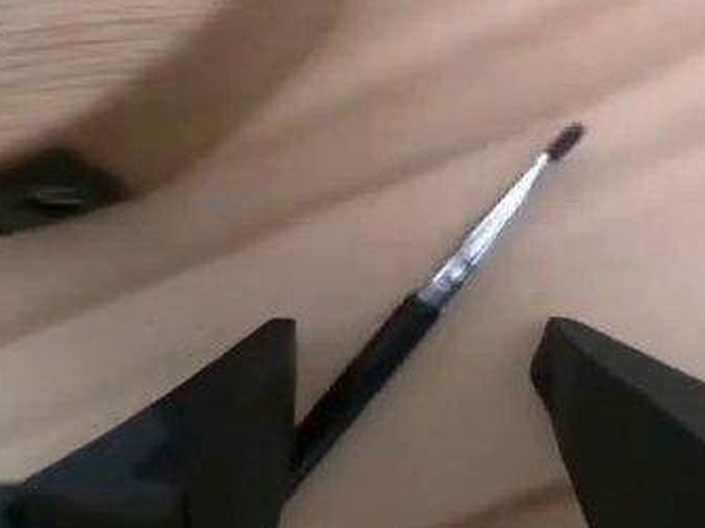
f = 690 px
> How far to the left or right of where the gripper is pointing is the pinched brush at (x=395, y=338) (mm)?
Left: 6 mm.
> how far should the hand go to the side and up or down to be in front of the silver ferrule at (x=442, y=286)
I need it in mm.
Right: 2 mm and up: 12 mm.
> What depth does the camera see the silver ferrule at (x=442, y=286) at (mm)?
Approximately 106 mm.
